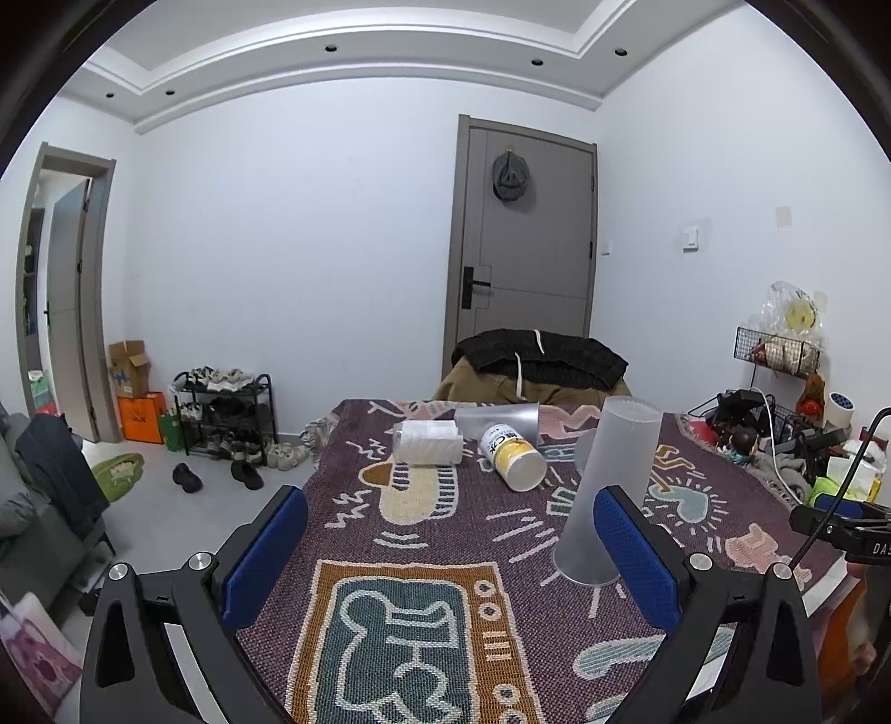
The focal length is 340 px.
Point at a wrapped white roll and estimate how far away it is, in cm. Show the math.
Position in the image: (425, 443)
Edges: (393, 443), (463, 443)
Apparent size = 463 - 393 = 70 px
True size ≈ 10.3 cm
Depth = focal length × true size / apparent size = 340 × 10.3 / 70 = 50.0 cm
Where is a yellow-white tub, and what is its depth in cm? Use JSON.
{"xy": [512, 454], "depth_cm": 46.0}
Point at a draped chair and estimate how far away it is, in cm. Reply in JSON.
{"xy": [534, 362], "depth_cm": 93.6}
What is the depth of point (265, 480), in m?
1.617
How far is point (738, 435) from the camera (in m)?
0.508
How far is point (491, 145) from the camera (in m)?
1.606
